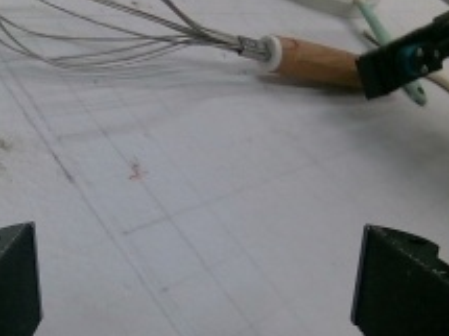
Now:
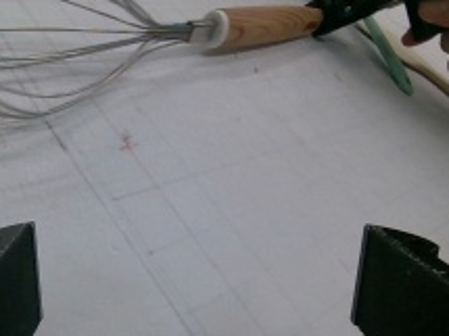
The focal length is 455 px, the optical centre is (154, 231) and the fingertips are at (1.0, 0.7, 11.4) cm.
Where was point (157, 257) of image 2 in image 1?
[171, 294]
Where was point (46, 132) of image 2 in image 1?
[52, 163]
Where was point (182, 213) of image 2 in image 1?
[196, 245]
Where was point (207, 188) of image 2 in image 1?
[221, 216]
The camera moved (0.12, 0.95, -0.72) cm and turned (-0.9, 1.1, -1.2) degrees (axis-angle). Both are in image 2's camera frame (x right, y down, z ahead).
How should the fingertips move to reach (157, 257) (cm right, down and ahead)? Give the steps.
Same point in image 1: (171, 294)
Lens distortion: small
Without the rotation = (171, 294) rotated by (0.9, -1.1, 1.2) degrees = (161, 287)
Disparity in y = 287 − 257 = 30 px
Pixels from centre = 287 − 231 = 56 px
Depth = (focal length × move down − pixels from centre × move ahead) / disparity = (455 × 0.95 − 56 × (-0.72)) / 30 = (432.25 − (-40.32)) / 30 = 472.57 / 30 = 15.8 cm
Right of the camera = (x − centre x) × depth / focal length = (157 − 154) × 15.8 / 455 = 0.1 cm
Down from the camera = (y − centre y) × depth / focal length = (257 − 231) × 15.8 / 455 = 0.9 cm
Offset = (right, down, depth) − fingertips = (0.1, 0.9, 15.8) − (1.0, 0.7, 11.4) = (-0.9, 0.2, 4.4) cm
Is that point where the fingertips would close? no
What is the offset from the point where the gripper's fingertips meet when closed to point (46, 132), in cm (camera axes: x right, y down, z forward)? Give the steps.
Same point in image 1: (52, 163)
Lens distortion: small
Without the rotation = (52, 163) rotated by (0.9, -1.1, 1.2) degrees = (44, 153)
Disparity in y = 153 − 132 = 21 px
Pixels from centre = 153 − 231 = -78 px
Depth = (focal length × move down − pixels from centre × move ahead) / disparity = (455 × 0.95 − (-78) × (-0.72)) / 21 = (432.25 − 56.16) / 21 = 376.09 / 21 = 17.9 cm
Right of the camera = (x − centre x) × depth / focal length = (46 − 154) × 17.9 / 455 = -4.2 cm
Down from the camera = (y − centre y) × depth / focal length = (132 − 231) × 17.9 / 455 = -3.9 cm
Offset = (right, down, depth) − fingertips = (-4.2, -3.9, 17.9) − (1.0, 0.7, 11.4) = (-5.2, -4.6, 6.5) cm
Is that point where the fingertips would close? no
